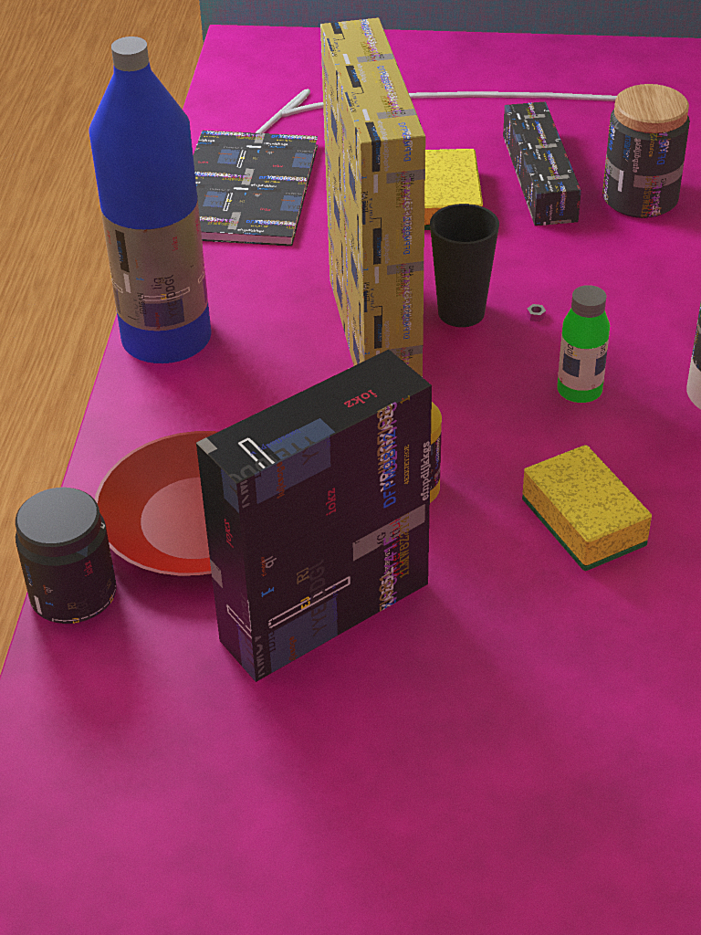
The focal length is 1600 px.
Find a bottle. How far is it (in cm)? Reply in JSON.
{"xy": [150, 212], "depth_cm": 140.6}
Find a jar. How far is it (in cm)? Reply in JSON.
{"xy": [645, 151], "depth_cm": 161.9}
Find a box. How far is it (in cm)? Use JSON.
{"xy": [373, 193], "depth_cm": 131.1}
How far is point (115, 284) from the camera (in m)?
1.486
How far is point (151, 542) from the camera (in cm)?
134.9
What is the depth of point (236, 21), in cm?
199.6
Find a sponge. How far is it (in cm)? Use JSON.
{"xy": [586, 507], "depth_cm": 132.2}
